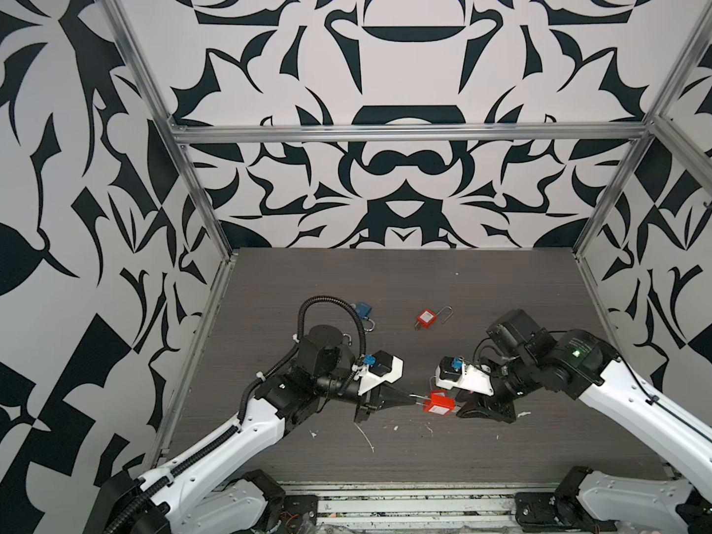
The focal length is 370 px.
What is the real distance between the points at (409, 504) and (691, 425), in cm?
54.3
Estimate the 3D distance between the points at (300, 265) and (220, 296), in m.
0.261
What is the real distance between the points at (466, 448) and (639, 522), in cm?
35.4
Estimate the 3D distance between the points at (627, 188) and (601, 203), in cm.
8.3
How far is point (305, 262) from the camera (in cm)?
122.8
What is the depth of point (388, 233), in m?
1.244
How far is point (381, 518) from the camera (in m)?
0.759
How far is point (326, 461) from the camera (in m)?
0.838
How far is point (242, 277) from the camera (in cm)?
125.1
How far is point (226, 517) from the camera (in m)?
0.560
